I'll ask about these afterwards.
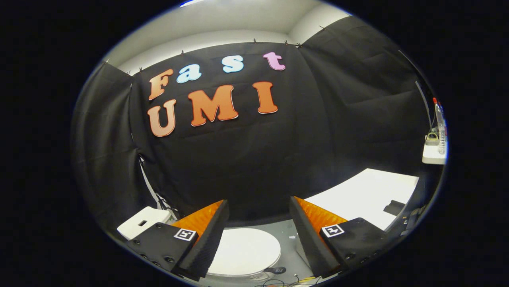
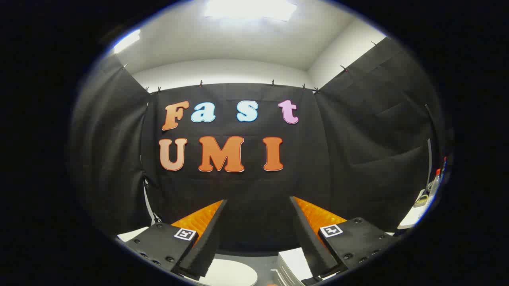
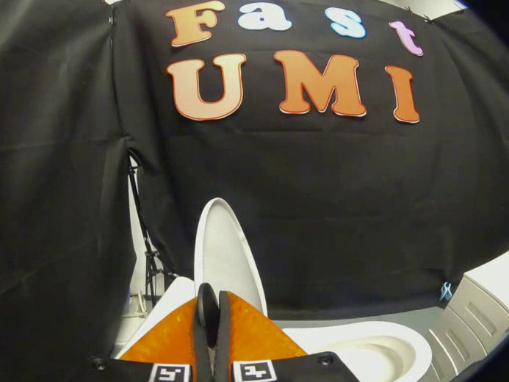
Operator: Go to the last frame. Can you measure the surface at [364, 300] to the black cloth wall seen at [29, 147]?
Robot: 1.846 metres
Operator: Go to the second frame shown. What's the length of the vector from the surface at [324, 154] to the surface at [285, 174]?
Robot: 0.443 metres
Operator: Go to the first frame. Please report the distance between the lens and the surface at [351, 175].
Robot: 1.056 metres
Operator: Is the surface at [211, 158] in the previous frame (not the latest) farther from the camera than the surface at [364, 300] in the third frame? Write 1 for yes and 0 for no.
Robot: 0
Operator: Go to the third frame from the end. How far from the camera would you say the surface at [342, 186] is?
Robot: 0.495 metres
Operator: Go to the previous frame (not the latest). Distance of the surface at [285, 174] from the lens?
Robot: 1.090 metres
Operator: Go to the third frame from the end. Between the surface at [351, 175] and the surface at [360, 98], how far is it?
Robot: 0.843 metres
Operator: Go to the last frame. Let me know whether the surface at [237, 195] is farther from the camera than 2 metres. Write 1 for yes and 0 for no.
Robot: 0
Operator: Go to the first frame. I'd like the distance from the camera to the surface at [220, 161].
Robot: 1.059 metres
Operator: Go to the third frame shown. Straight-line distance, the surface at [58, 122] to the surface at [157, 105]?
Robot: 0.527 metres
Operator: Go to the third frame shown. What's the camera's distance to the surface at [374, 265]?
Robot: 1.159 metres
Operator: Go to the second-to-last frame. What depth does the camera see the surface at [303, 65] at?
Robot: 2.391 metres
